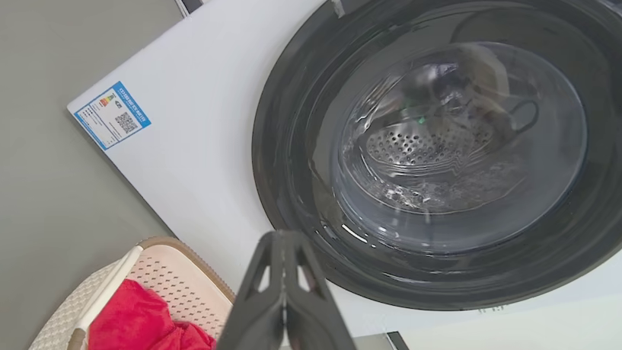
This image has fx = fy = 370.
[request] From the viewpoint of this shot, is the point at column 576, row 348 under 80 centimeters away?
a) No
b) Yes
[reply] a
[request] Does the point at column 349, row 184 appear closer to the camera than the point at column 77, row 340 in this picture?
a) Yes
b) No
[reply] b
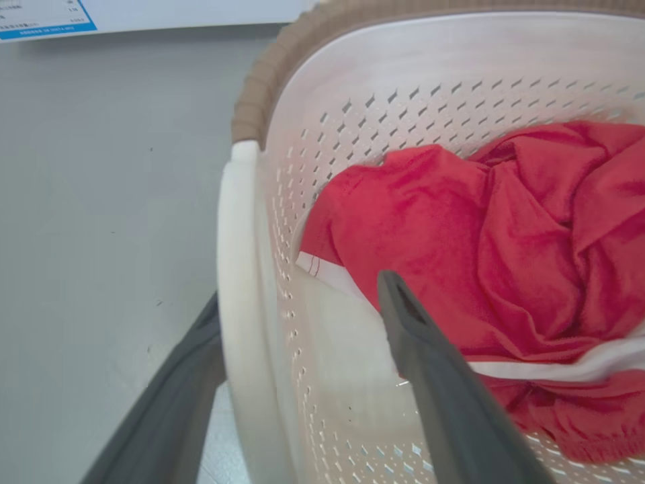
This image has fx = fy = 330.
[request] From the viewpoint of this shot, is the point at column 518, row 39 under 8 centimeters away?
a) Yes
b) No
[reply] b
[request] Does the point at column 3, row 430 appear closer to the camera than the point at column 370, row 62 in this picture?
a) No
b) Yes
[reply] a
